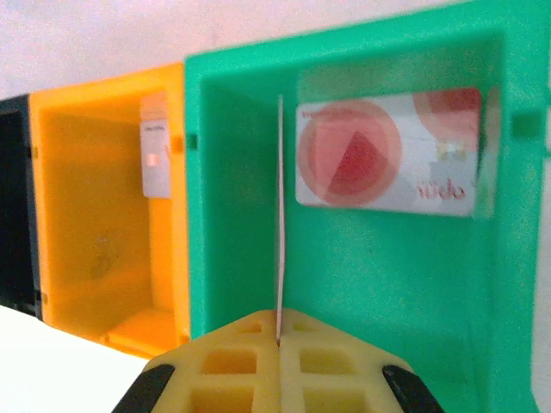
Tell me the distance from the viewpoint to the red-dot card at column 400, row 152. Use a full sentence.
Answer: The red-dot card at column 400, row 152 sits 0.16 m from the camera.
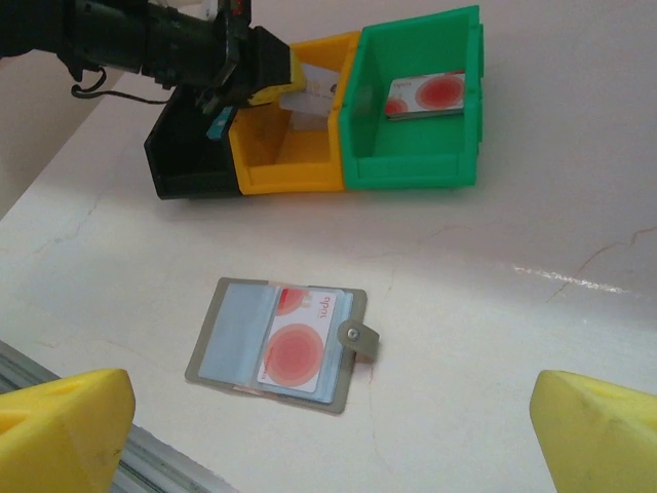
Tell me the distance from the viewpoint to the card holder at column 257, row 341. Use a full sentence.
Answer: The card holder at column 257, row 341 sits 0.36 m from the camera.
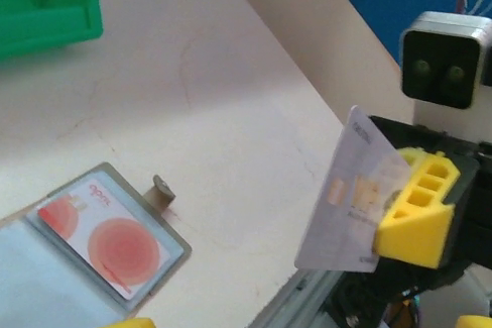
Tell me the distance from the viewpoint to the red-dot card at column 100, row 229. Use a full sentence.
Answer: The red-dot card at column 100, row 229 sits 0.29 m from the camera.
